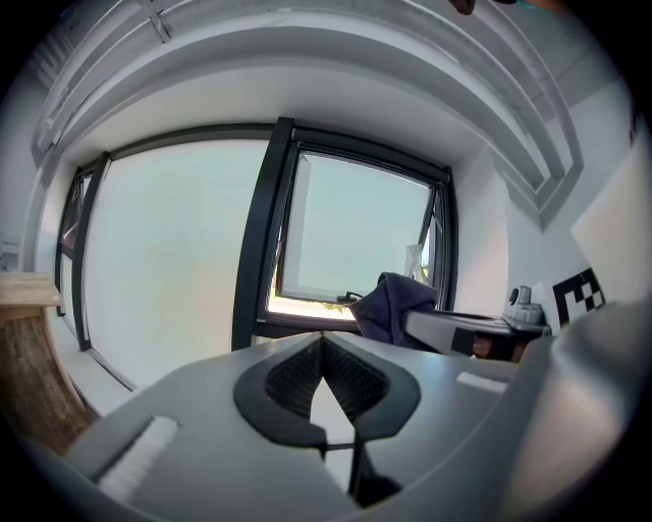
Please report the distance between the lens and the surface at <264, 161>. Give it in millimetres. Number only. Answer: 509
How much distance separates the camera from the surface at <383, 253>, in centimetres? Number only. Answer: 85.3
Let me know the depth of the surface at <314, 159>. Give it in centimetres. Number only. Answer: 69.3
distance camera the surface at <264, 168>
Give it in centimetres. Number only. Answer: 50.8
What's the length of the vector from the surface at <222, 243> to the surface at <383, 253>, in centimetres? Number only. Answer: 83.6
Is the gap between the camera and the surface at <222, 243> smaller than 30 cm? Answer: No.
